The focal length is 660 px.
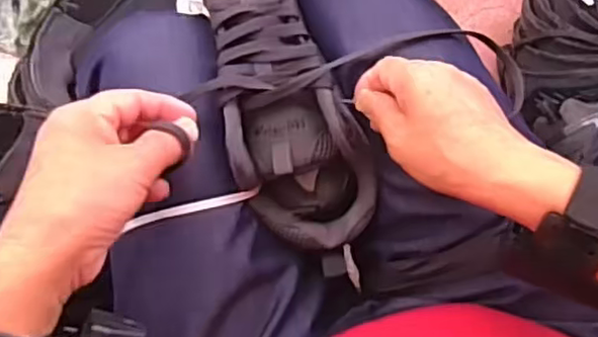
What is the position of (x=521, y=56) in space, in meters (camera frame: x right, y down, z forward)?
(0.264, -0.133, 0.754)

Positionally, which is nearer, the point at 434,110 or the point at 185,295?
the point at 434,110

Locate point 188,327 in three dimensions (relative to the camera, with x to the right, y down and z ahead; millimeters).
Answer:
(-67, 99, 442)

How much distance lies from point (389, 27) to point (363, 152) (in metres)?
0.087

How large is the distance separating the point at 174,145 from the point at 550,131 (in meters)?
0.455

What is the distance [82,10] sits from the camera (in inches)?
28.72

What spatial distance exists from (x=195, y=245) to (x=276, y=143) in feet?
0.279

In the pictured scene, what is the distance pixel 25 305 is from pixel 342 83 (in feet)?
0.747

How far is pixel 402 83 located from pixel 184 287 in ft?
0.640

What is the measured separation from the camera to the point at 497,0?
842mm

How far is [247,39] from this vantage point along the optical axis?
42.5 centimetres

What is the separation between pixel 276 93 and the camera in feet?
1.355

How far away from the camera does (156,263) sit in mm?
455

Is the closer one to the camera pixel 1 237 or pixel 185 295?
pixel 1 237

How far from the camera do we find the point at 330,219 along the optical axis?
461 millimetres

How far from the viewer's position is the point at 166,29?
1.513 feet

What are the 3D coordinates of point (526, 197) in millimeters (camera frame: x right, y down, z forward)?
(113, 15, 320)

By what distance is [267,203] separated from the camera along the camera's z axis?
459mm

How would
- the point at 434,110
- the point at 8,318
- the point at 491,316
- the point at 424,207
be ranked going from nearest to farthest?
1. the point at 8,318
2. the point at 434,110
3. the point at 491,316
4. the point at 424,207

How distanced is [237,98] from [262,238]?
0.099 meters

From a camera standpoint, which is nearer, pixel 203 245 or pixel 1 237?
pixel 1 237

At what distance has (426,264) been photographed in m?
0.440

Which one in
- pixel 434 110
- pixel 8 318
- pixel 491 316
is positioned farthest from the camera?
pixel 491 316
